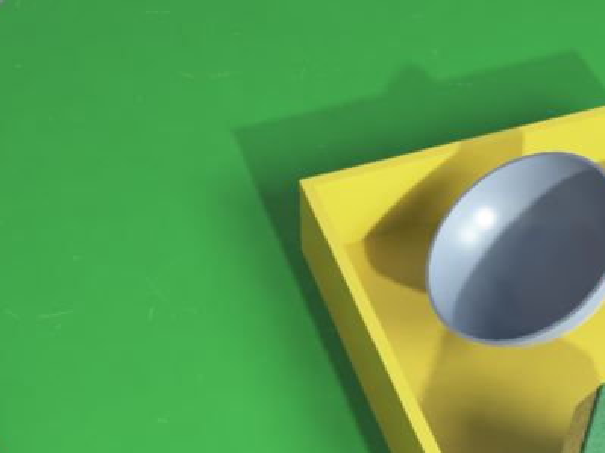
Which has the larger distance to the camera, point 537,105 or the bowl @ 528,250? point 537,105
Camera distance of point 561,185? approximately 84 cm
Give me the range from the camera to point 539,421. approximately 83 cm
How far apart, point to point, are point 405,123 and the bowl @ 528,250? approximately 22 cm
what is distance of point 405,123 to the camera approximately 104 cm
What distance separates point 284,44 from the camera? approximately 112 cm
